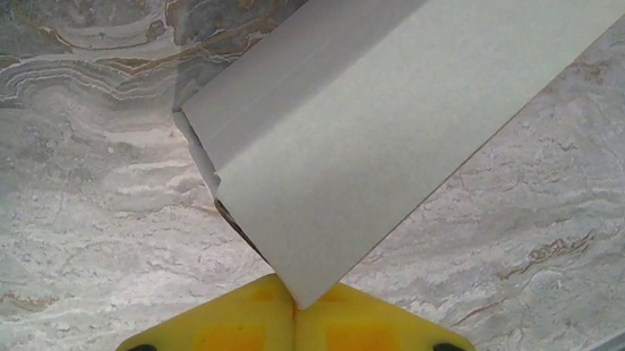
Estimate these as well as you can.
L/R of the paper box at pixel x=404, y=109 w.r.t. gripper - Right.
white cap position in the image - Can't see any white cap.
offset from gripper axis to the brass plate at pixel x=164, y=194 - Brass plate not visible.
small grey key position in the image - No small grey key visible.
